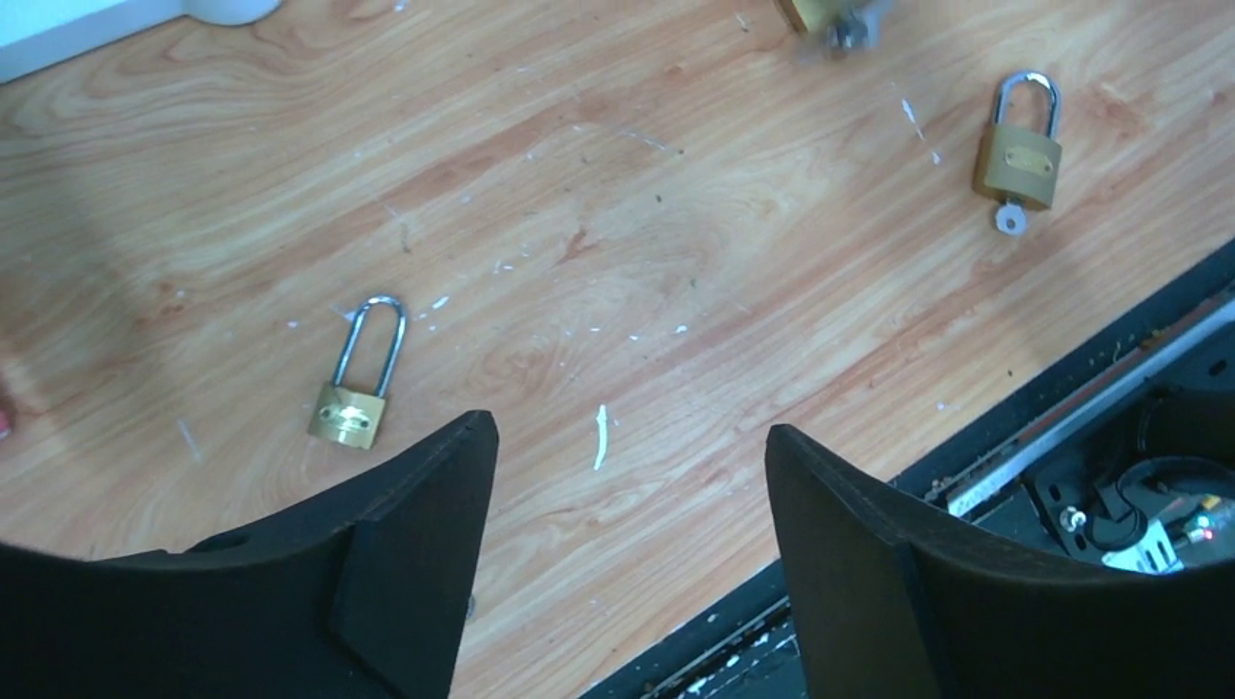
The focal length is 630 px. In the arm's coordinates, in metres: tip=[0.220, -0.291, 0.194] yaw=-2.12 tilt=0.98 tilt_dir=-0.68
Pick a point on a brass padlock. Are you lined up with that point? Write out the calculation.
Brass padlock: pixel (348, 411)
Spot straight below the gripper: (562, 421)
Gap right in the image ≈ -0.103 m
Gap up in the image ≈ 0.003 m
Image right, in the arm's axes = (cos(yaw), sin(yaw)) = (cos(-2.12), sin(-2.12)) = (-0.522, -0.853)
Image up, in the arm's axes = (-sin(yaw), cos(yaw)) = (0.853, -0.522)
Move = gap right * image right + gap up * image up = -0.103 * (-0.522, -0.853) + 0.003 * (0.853, -0.522) = (0.056, 0.086) m
Target = tip + move = (0.220, -0.291) + (0.056, 0.086) = (0.276, -0.205) m
Distance to move = sqrt(0.056^2 + 0.086^2) = 0.103 m
Lined up (within 0.02 m)? 0.103 >= 0.02, so no
